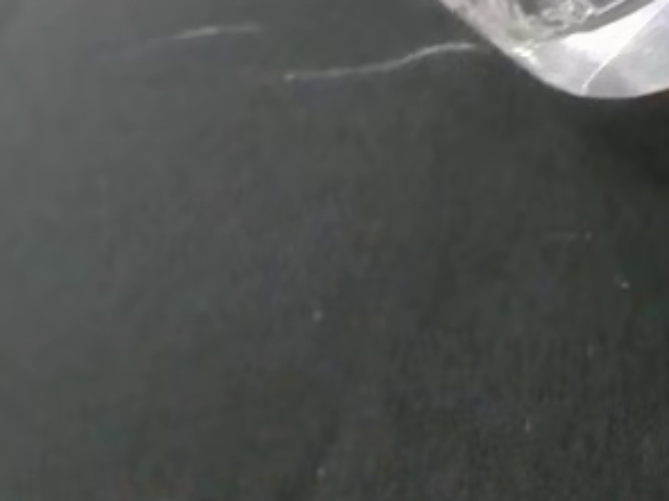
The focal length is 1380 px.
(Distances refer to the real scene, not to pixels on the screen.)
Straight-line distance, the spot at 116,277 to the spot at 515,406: 126 millimetres.
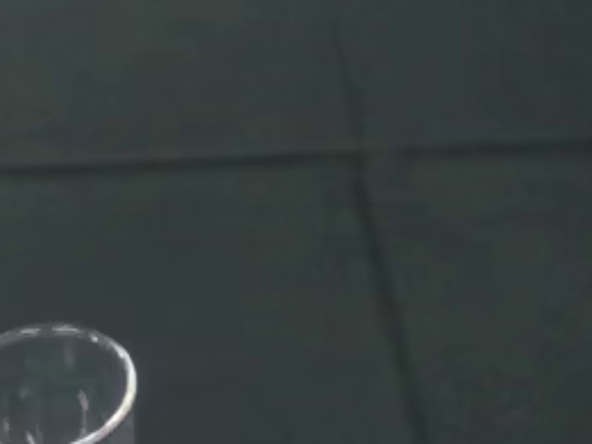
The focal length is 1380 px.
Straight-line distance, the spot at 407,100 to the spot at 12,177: 235 millimetres.
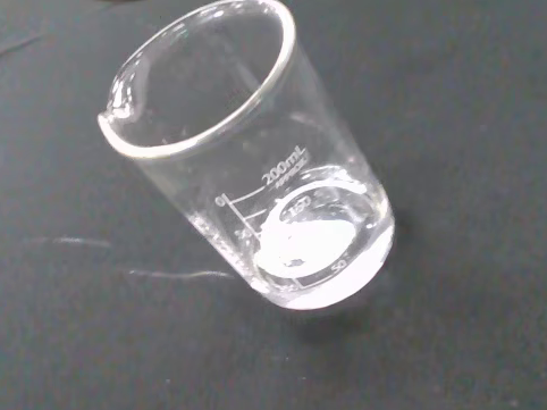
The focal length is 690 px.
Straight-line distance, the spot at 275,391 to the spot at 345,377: 27 millimetres.
